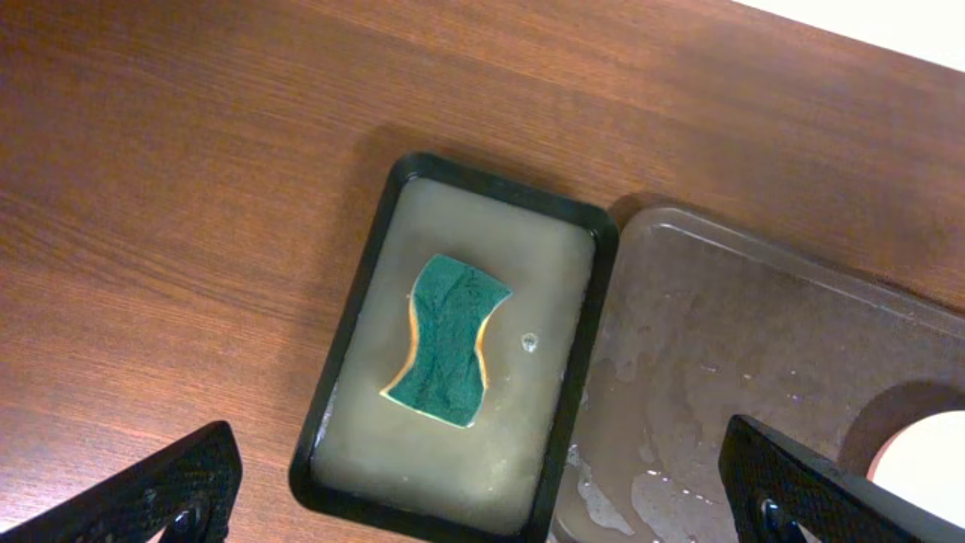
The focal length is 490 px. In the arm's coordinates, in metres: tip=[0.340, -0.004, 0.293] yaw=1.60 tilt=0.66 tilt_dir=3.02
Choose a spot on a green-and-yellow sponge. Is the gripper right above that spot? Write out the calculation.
Green-and-yellow sponge: at (441, 383)
Where the gripper would land: (438, 389)
Offset right in the picture ≈ 0.001 m
Offset up in the picture ≈ 0.004 m
Picture right, in the arm's axes = (cos(yaw), sin(yaw)) = (cos(1.60), sin(1.60)) = (-0.029, 1.000)
Picture up, in the arm's axes = (-sin(yaw), cos(yaw)) = (-1.000, -0.029)
Move = offset right × picture right + offset up × picture up = 0.001 × (-0.029, 1.000) + 0.004 × (-1.000, -0.029) = (-0.004, 0.001) m
Target = tip + move = (0.340, -0.004) + (-0.004, 0.001) = (0.336, -0.003) m
Length of the move = √((-0.004)² + 0.001²) = 0.004 m
Lined up (within 0.02 m)? 0.004 < 0.02, so yes
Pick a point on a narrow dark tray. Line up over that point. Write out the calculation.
Narrow dark tray: at (326, 500)
Where the gripper would land: (438, 389)
Offset right in the picture ≈ -0.078 m
Offset up in the picture ≈ -0.080 m
Picture right, in the arm's axes = (cos(yaw), sin(yaw)) = (cos(1.60), sin(1.60)) = (-0.029, 1.000)
Picture up, in the arm's axes = (-sin(yaw), cos(yaw)) = (-1.000, -0.029)
Move = offset right × picture right + offset up × picture up = -0.078 × (-0.029, 1.000) + (-0.080) × (-1.000, -0.029) = (0.082, -0.076) m
Target = tip + move = (0.340, -0.004) + (0.082, -0.076) = (0.422, -0.080) m
Length of the move = √(0.082² + (-0.076)²) = 0.112 m
Lined up before moving (within 0.02 m)? 0.112 ≥ 0.02, so no
